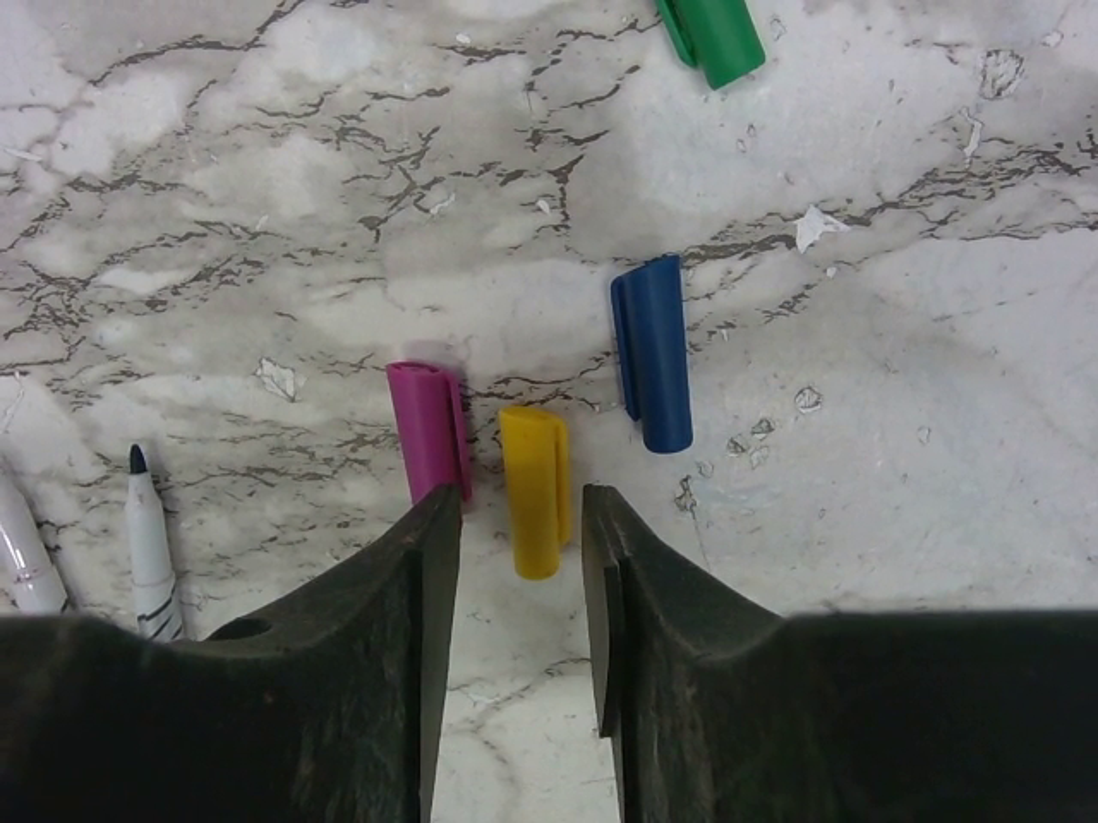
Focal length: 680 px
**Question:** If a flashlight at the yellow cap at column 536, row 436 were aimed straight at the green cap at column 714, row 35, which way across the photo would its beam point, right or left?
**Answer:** right

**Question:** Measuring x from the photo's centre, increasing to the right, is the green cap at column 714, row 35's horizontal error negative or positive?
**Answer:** positive

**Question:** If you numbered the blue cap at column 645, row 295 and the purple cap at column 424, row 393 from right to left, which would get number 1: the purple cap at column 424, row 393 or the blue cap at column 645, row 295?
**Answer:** the blue cap

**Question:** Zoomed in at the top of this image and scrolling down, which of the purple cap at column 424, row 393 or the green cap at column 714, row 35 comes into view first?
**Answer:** the green cap

